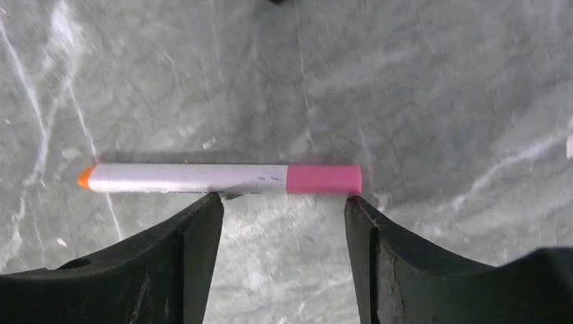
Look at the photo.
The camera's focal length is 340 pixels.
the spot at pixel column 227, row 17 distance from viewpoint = 12.7 cm
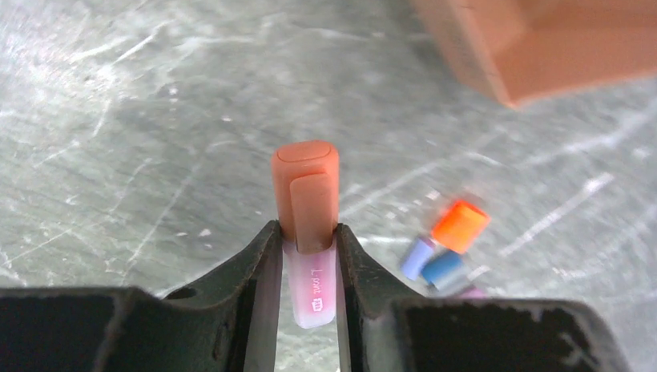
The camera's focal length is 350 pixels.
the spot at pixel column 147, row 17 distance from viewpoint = 14.0 cm
